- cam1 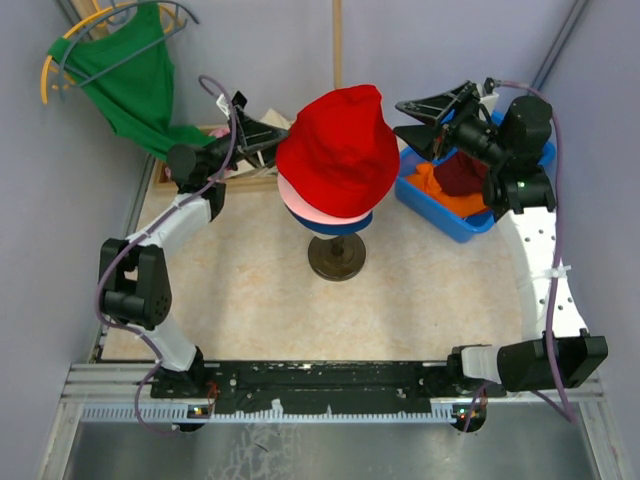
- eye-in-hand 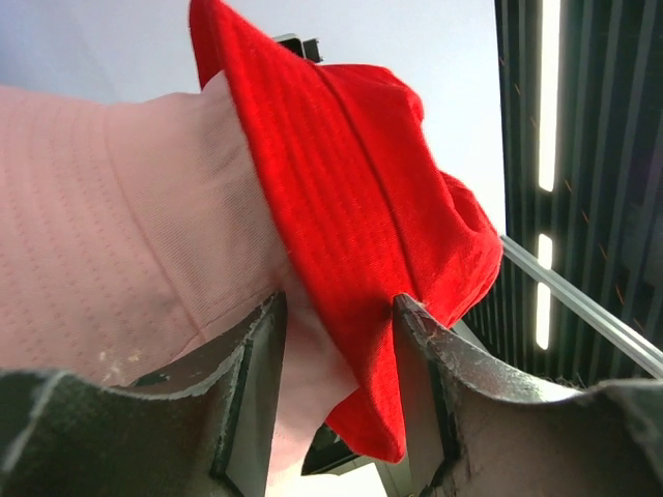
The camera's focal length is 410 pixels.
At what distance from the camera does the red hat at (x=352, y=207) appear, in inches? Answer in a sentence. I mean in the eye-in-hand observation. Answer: The red hat at (x=352, y=207) sits about 5.7 inches away.
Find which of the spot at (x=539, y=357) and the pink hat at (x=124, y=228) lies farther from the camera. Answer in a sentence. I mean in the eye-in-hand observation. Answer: The spot at (x=539, y=357) is the more distant one.
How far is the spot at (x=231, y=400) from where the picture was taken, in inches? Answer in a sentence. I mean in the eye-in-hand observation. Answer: I'd say 3.0 inches.
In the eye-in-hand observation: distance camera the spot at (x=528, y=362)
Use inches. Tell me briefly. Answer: 156.3 inches or so.
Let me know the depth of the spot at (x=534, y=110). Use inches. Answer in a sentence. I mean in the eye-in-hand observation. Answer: It's about 104.0 inches away.
